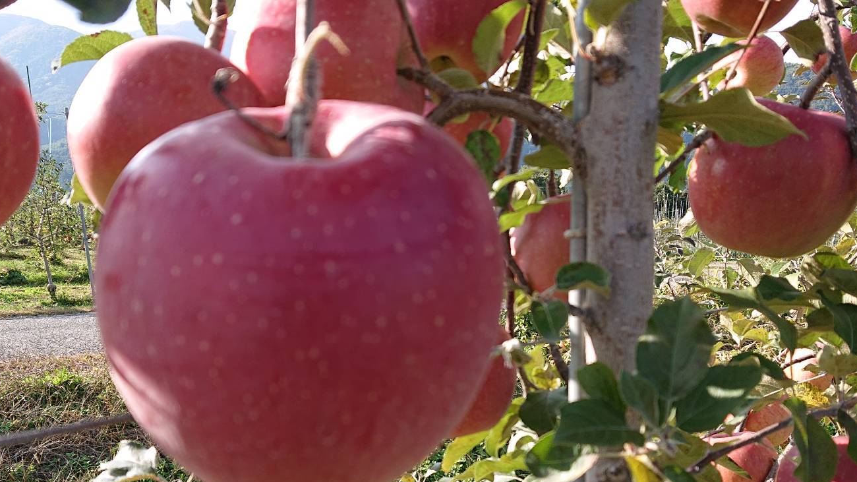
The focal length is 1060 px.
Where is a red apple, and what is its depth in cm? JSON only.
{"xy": [299, 301], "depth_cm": 23.0}
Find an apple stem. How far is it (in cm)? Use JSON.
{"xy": [306, 82], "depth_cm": 24.1}
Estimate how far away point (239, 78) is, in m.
0.327
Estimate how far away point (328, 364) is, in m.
0.235
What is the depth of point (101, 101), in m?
0.327
